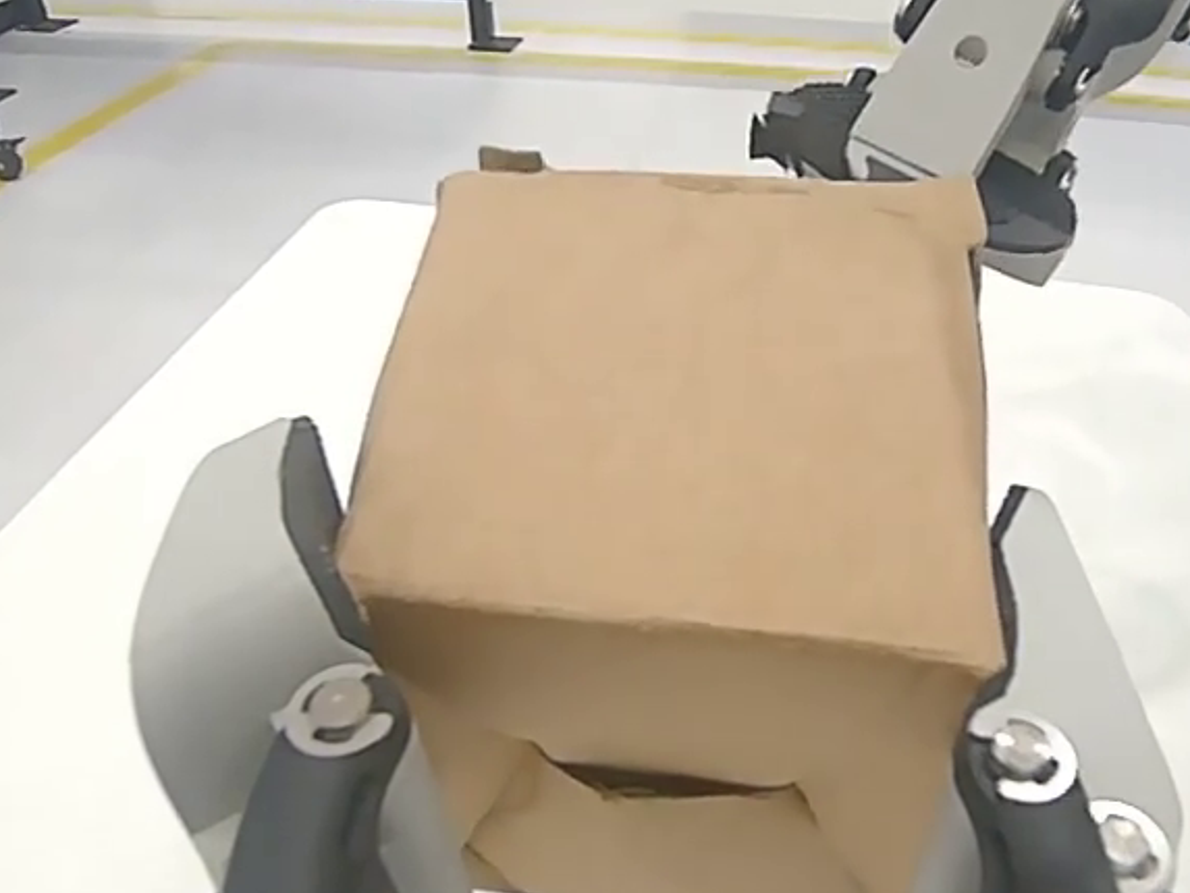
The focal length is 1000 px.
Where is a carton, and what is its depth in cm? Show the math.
Pixel: (682, 476)
Opposite edges: (344, 533), (989, 558)
Size in the image = √((989 − 344)² + (558 − 533)²) = 645 px
Actual size ≈ 6.5 cm
Depth = focal length × actual size ÷ size in the image = 1000 × 6.5 ÷ 645 = 10.1 cm
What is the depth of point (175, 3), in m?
3.212
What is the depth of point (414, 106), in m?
2.611
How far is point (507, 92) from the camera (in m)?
2.726
